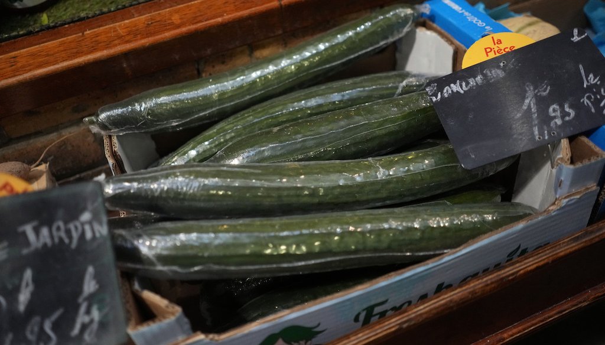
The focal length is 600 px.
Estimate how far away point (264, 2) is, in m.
0.607
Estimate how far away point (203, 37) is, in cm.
59.7
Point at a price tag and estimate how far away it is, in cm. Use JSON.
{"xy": [494, 47], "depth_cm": 55.3}
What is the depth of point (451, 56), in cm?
61.0
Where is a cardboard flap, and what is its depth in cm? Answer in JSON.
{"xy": [423, 49], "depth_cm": 65.0}
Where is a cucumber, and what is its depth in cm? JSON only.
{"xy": [306, 242], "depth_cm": 44.1}
